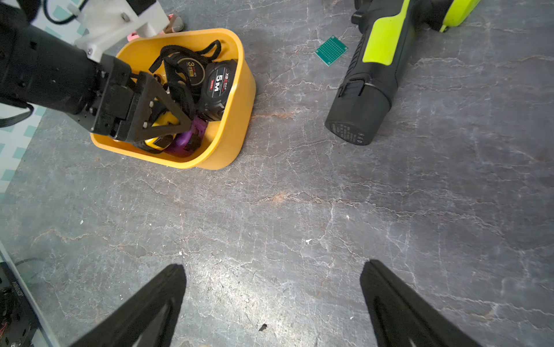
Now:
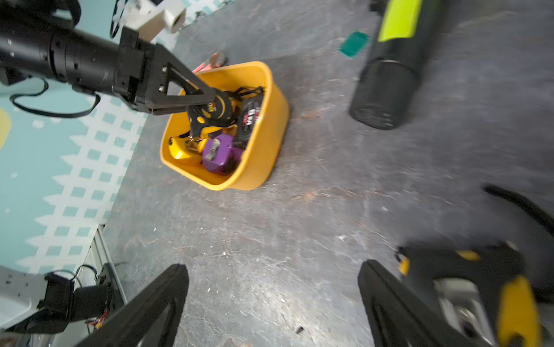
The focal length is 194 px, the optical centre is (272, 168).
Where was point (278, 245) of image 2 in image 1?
[244, 246]
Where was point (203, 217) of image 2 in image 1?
[152, 211]
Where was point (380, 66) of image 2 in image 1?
[361, 87]
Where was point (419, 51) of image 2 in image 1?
[394, 80]
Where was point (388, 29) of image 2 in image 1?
[370, 51]
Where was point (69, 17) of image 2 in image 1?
moved
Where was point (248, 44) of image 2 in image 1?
[213, 15]
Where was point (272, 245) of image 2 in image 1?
[237, 246]
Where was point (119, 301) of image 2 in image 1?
[27, 311]
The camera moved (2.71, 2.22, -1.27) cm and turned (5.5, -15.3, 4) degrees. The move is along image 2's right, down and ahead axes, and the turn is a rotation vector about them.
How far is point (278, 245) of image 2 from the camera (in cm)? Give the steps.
In image 1: (244, 246)
Lens distortion: small
Without the rotation = (244, 246) rotated by (-5.5, 15.3, -4) degrees = (302, 269)
Shift in x = 302 − 278 = 24 px
Pixels from centre = 302 − 272 = 30 px
Depth = (focal length × move right − pixels from centre × move ahead) ÷ shift = (194 × 2.71 − 30 × (-1.27)) ÷ 24 = (525.74 − (-38.1)) ÷ 24 = 563.84 ÷ 24 = 23.5 cm
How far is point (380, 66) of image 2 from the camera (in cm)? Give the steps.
In image 1: (361, 87)
Lens distortion: small, but non-square pixels can throw off triangulation
Estimated depth ≈ 16.6 cm
